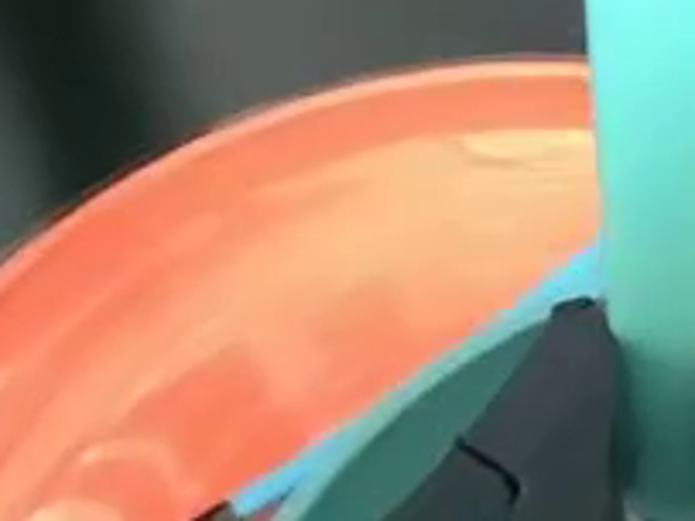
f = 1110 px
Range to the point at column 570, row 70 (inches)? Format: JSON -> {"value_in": 9.5}
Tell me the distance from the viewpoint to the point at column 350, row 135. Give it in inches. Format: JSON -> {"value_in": 9.5}
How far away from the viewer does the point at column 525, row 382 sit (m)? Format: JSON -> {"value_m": 0.086}
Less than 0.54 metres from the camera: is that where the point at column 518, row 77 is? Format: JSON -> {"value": true}
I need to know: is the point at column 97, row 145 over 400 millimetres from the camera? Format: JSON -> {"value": false}
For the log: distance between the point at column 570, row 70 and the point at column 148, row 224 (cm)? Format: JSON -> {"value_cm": 9.4}
